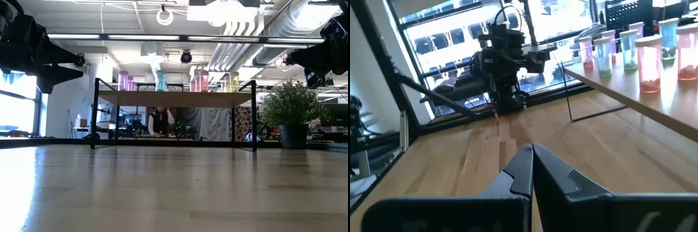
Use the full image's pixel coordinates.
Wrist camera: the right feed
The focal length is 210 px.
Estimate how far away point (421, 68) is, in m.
3.328
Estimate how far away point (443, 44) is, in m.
3.242
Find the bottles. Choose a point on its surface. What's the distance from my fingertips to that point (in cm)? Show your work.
Where the fingertips would meet: at (535, 151), depth ≈ 10.9 cm
Bottles: at (650, 61), depth ≈ 23.7 cm
Ahead = object depth − fingertip depth = 23.7 − 10.9 = 12.8 cm
Right of the fingertips ≈ 14.4 cm
Down from the fingertips ≈ -8.1 cm
Total distance = √(ahead² + right² + down²) = √(12.8² + 14.4² + (-8.1)²) = 20.9 cm
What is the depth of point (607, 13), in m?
2.068
